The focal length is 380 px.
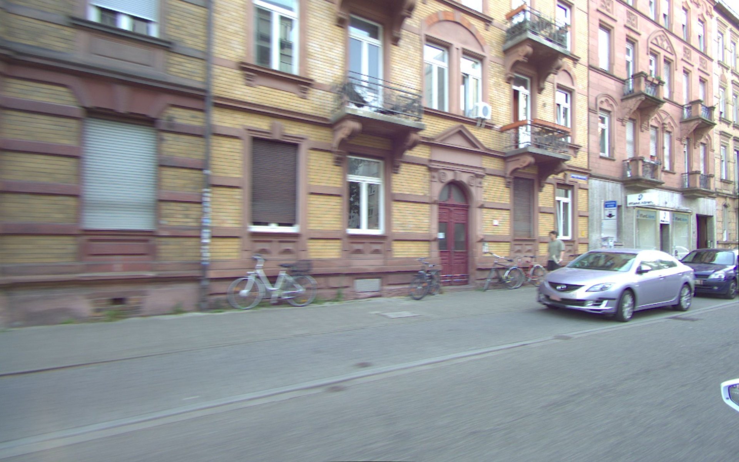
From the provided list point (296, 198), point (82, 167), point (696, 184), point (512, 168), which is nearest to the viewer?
point (82, 167)

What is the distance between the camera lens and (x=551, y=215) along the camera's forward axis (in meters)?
14.4

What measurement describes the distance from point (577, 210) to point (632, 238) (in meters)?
4.70

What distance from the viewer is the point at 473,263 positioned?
40.0ft

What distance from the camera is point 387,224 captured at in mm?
10538

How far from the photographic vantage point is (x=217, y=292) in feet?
26.7

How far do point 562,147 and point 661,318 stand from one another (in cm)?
712

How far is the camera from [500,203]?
1289 cm

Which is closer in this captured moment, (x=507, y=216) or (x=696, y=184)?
(x=507, y=216)

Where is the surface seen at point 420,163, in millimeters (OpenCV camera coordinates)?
(1407, -2003, 11193)

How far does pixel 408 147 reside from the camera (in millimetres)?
10223

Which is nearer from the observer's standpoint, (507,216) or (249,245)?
(249,245)

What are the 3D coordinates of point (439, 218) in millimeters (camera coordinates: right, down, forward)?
(2128, -467, 11964)

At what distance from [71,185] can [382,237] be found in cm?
684

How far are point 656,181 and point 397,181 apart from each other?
14215mm

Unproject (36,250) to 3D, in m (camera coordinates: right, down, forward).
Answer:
(-5.92, 0.28, 6.68)

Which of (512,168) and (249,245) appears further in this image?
(512,168)

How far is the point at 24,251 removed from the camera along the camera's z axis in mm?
6580

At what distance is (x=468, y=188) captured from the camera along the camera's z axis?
40.1 ft

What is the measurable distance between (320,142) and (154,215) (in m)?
4.03

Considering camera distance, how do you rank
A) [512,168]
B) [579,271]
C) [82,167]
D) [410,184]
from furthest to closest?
[512,168] → [410,184] → [579,271] → [82,167]

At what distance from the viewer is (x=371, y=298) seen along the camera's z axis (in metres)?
9.68

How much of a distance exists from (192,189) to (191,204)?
11.9 inches
